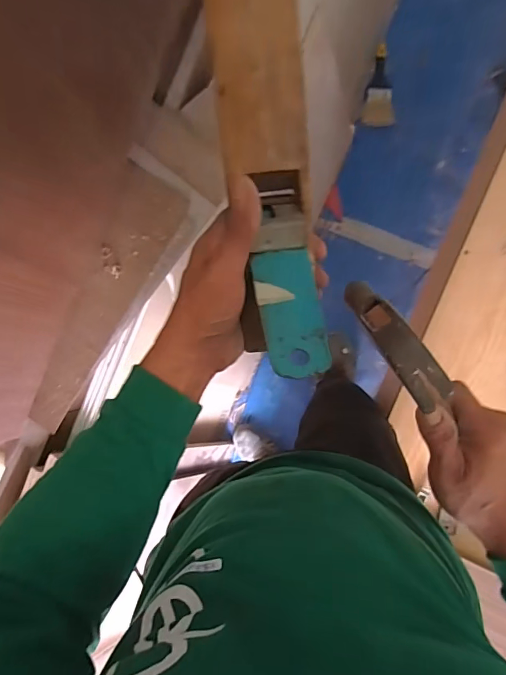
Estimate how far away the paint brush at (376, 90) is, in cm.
133.4
